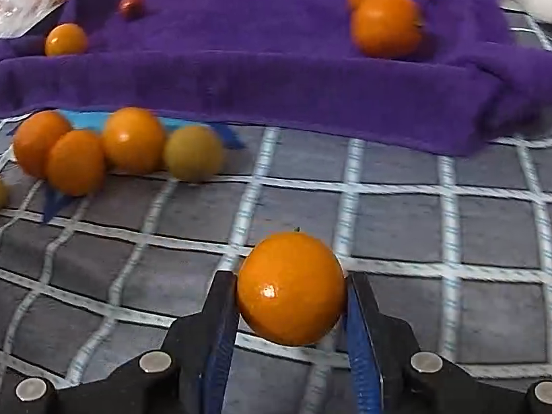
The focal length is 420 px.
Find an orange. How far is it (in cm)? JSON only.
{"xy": [291, 281], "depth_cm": 10.4}
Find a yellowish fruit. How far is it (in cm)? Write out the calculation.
Position in the image: (194, 153)
Endpoints: (166, 167), (220, 140)
Size in pixels = √((220 − 166)² + (167 − 140)²) = 60 px
Real size ≈ 2.8 cm
Depth = focal length × real size / size in pixels = 420 × 2.8 / 60 = 19.6 cm
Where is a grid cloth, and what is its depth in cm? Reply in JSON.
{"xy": [534, 256], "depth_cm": 14.3}
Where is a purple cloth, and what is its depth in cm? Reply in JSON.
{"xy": [242, 31], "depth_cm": 27.9}
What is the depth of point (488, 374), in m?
0.116
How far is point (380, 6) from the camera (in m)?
0.216
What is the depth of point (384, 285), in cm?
14.5
